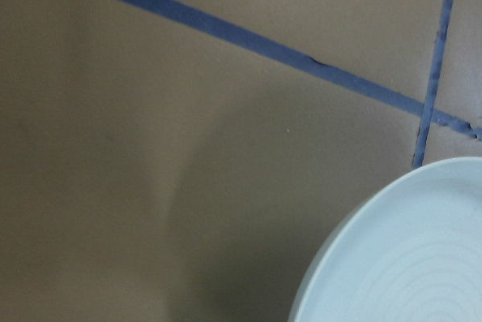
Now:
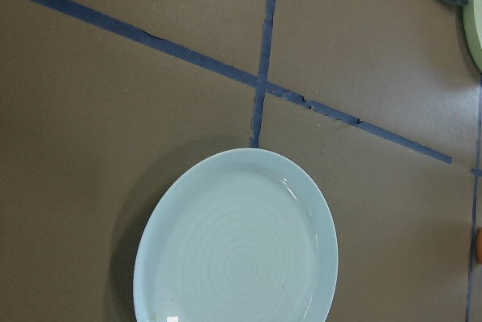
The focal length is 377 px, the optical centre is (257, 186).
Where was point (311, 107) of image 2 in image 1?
[476, 136]
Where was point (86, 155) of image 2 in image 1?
[245, 207]
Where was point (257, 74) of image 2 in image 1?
[424, 100]
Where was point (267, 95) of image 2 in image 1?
[432, 124]
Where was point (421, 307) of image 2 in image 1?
out of view
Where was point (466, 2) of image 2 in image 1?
out of view
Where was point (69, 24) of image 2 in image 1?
[236, 56]
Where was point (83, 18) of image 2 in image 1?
[251, 47]
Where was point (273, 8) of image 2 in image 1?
[448, 18]
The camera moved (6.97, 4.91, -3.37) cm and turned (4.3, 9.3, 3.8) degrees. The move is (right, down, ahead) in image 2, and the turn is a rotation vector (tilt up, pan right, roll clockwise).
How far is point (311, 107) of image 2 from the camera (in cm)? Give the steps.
In image 1: (476, 136)
Lens distortion: small
Without the rotation = (476, 136) rotated by (-4.3, -9.3, -3.8) degrees = (397, 156)
Parallax in x = 397 - 311 = 86 px
Pixels from centre = 397 - 257 = 140 px
Depth = (focal length * move right - pixels from centre * move ahead) / parallax = (377 * 6.97 - 140 * (-3.37)) / 86 = (2627.69 - (-471.8)) / 86 = 3099.49 / 86 = 36.0 cm
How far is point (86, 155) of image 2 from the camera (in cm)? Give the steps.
In image 1: (245, 207)
Lens distortion: small
Without the rotation = (245, 207) rotated by (-4.3, -9.3, -3.8) degrees = (185, 239)
Parallax in x = 185 - 86 = 99 px
Pixels from centre = 185 - 257 = -72 px
Depth = (focal length * move right - pixels from centre * move ahead) / parallax = (377 * 6.97 - (-72) * (-3.37)) / 99 = (2627.69 - 242.64) / 99 = 2385.05 / 99 = 24.1 cm
